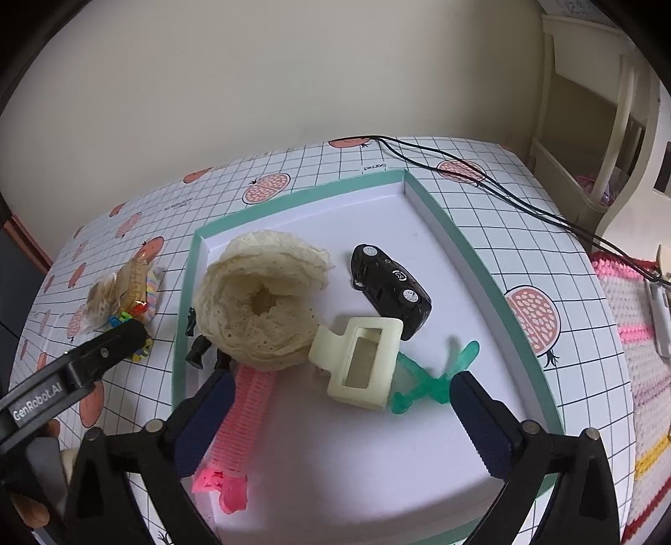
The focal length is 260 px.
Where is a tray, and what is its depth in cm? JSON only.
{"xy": [336, 472], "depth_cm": 13.0}
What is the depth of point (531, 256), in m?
0.195
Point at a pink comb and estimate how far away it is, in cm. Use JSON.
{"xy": [224, 472], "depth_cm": 11.5}
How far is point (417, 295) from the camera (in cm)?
15.4
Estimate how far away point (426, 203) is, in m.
0.219
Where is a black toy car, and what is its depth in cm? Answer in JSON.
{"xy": [385, 282], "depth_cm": 16.5}
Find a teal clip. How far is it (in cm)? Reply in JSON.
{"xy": [436, 388], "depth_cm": 14.0}
